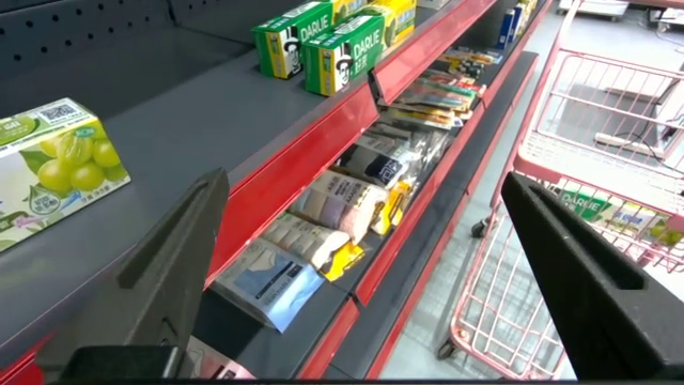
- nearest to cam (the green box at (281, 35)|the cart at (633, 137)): The green box.
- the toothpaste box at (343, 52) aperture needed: 5 centimetres.
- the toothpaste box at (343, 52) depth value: 29 centimetres.
